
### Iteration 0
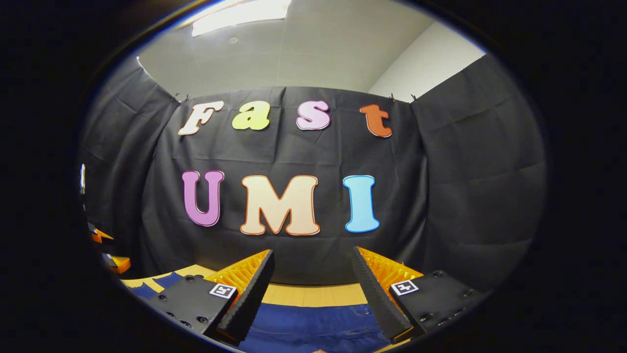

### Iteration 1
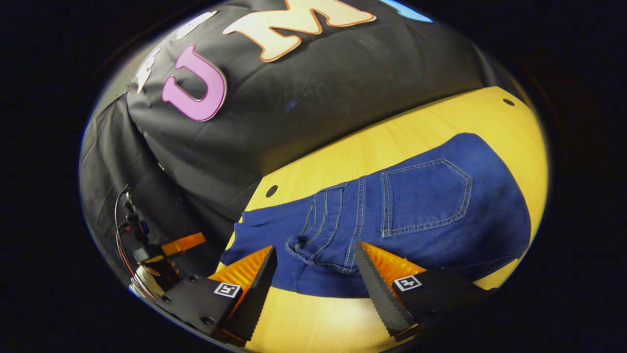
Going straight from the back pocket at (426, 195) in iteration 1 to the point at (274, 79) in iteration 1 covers 45 centimetres.
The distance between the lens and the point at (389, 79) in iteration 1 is 29 centimetres.
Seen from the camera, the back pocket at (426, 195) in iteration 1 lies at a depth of 17 centimetres.
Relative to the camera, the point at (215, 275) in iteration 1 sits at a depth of 7 centimetres.
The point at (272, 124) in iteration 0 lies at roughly 74 centimetres from the camera.
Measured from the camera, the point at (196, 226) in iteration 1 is 67 centimetres away.
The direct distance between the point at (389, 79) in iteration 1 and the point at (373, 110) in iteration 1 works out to 12 centimetres.
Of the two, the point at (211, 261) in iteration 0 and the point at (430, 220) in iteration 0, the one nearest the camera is the point at (211, 261) in iteration 0.
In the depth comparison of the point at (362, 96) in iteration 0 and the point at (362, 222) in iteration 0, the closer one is the point at (362, 222) in iteration 0.
